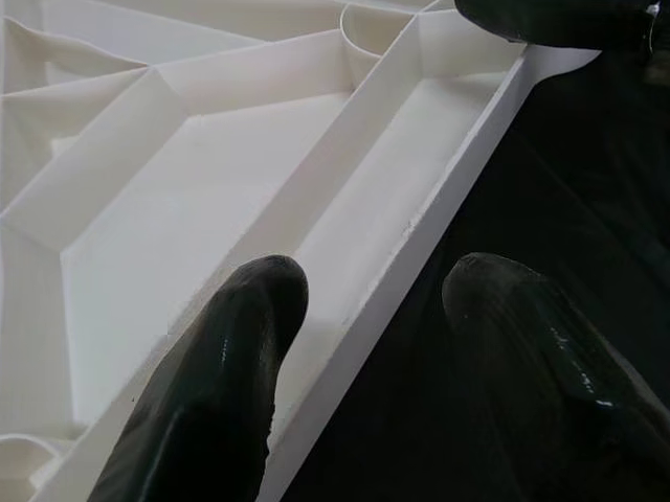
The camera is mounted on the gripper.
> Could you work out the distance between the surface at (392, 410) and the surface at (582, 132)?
About 14.8cm apart.
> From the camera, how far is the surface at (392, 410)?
That's 14.1cm.
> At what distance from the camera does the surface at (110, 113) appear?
20.7cm from the camera.
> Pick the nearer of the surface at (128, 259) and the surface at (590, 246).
That would be the surface at (590, 246).
